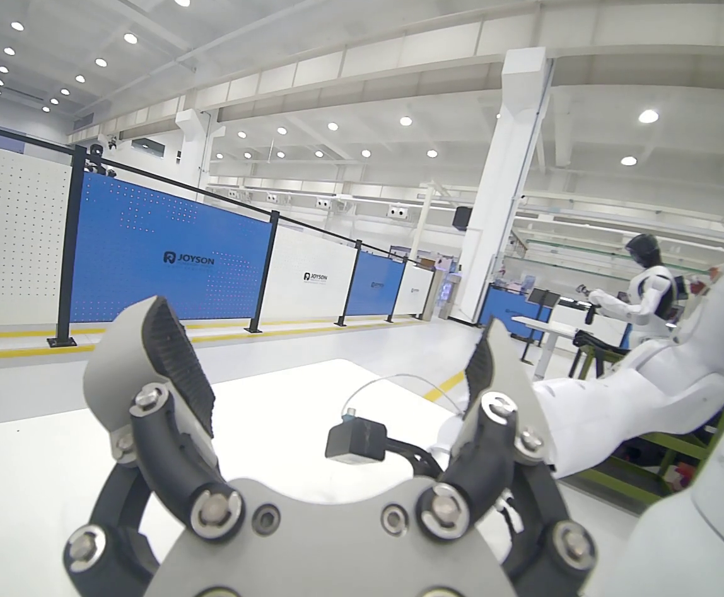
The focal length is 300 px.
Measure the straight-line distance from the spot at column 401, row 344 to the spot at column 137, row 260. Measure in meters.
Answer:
2.88
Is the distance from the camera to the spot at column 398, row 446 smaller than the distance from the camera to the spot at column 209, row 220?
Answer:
Yes
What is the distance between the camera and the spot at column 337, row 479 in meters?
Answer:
0.45
